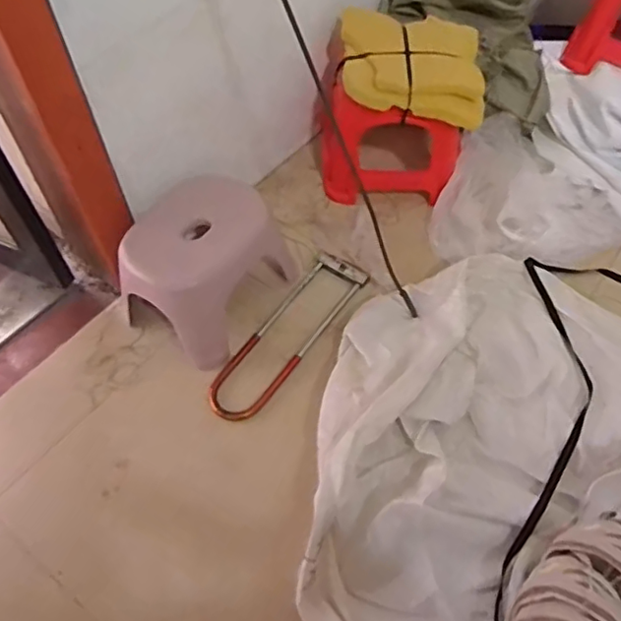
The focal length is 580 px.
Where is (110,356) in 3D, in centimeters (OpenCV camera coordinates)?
(-36.7, 8.5, 108.8)

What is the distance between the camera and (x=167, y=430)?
3.232 ft

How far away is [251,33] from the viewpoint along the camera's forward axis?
1.069 metres

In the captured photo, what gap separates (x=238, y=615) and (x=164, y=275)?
21.46 inches

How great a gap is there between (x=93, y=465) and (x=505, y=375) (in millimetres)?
699

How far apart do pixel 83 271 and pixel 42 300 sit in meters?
0.095

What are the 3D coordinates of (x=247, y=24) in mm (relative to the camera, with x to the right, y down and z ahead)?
(-115, -522, 1051)

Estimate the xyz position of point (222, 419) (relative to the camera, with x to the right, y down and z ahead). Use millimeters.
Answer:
(-147, 184, 993)

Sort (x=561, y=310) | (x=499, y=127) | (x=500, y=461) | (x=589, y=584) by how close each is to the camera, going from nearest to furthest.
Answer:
(x=589, y=584) → (x=500, y=461) → (x=561, y=310) → (x=499, y=127)

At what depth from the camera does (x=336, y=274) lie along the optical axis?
1170 mm

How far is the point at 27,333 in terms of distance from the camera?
1146mm

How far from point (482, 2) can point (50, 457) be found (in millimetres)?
1276

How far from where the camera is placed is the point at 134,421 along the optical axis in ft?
3.279

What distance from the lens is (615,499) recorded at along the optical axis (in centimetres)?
84.1

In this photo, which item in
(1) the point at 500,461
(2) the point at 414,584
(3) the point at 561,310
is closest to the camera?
(2) the point at 414,584

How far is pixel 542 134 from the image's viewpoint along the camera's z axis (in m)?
1.353

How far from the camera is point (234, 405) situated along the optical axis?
1.010 m

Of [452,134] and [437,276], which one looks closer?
[437,276]

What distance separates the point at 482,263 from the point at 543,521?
48.1 cm

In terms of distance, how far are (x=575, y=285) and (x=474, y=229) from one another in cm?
23.1

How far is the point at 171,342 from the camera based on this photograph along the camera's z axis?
109.5 cm

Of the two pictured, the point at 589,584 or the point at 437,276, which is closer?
the point at 589,584
